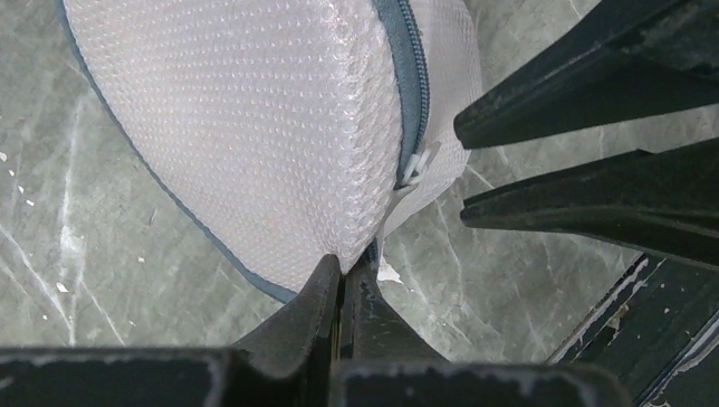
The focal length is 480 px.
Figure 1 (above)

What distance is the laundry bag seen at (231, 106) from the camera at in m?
The laundry bag seen at (231, 106) is at a depth of 0.147 m.

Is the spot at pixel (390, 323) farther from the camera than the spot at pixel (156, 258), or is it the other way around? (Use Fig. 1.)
Between the spot at pixel (390, 323) and the spot at pixel (156, 258), the more distant from the lens is the spot at pixel (156, 258).

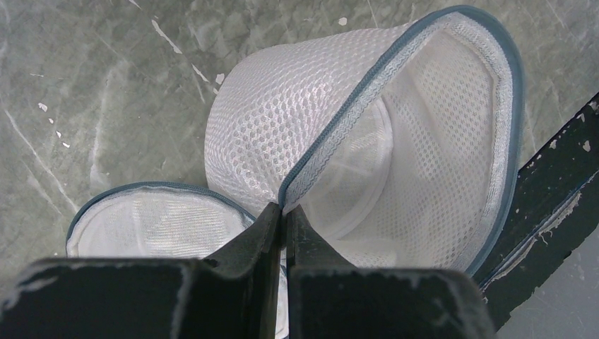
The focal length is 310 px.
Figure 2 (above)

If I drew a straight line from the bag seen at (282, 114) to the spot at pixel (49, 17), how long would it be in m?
The direct distance between the bag seen at (282, 114) and the spot at pixel (49, 17) works out to 0.203 m.

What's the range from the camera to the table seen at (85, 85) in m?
The range from the camera to the table seen at (85, 85) is 0.223 m.

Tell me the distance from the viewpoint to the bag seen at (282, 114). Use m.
The estimated depth of the bag seen at (282, 114) from the camera is 0.139 m.

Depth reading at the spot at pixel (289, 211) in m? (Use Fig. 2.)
The spot at pixel (289, 211) appears at a camera distance of 0.125 m.

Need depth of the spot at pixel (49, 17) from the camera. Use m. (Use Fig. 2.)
The photo places the spot at pixel (49, 17) at a depth of 0.214 m.

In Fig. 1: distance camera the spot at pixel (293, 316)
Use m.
The camera is separated from the spot at pixel (293, 316) by 0.095 m.

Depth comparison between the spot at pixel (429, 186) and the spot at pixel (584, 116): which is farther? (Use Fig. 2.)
When the spot at pixel (429, 186) and the spot at pixel (584, 116) are compared by camera distance, the farther is the spot at pixel (584, 116).

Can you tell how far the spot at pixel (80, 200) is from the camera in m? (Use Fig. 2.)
The depth of the spot at pixel (80, 200) is 0.232 m.

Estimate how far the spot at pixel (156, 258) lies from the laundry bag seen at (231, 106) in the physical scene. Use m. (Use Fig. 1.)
The laundry bag seen at (231, 106) and the spot at pixel (156, 258) are 0.170 m apart.

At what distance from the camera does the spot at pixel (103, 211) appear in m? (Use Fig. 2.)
The photo places the spot at pixel (103, 211) at a depth of 0.207 m.

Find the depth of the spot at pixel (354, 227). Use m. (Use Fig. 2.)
The z-distance from the camera to the spot at pixel (354, 227) is 0.228 m.

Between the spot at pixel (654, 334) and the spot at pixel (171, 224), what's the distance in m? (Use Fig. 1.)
Measured in 3D, the distance from the spot at pixel (654, 334) to the spot at pixel (171, 224) is 0.305 m.

